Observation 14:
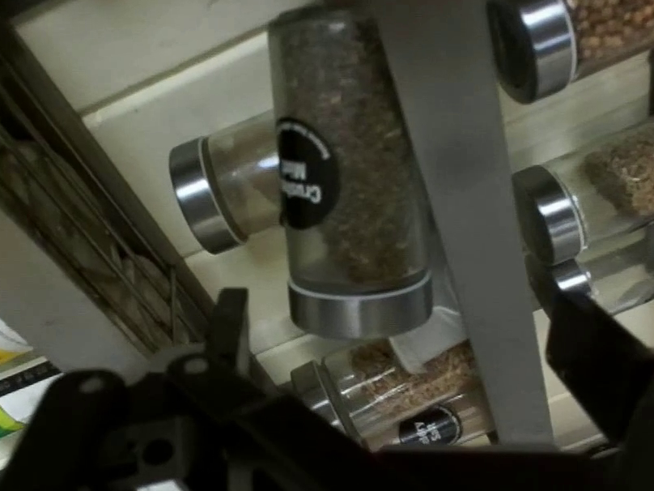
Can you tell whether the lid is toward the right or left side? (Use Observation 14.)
Right.
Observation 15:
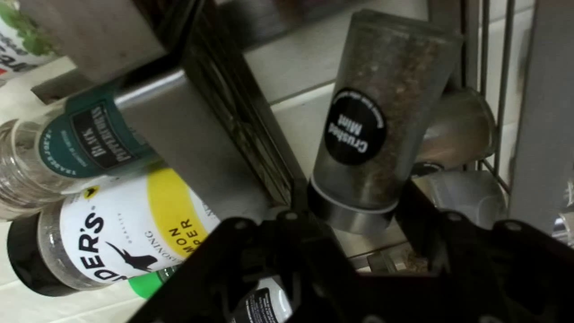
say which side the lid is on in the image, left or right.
Left.
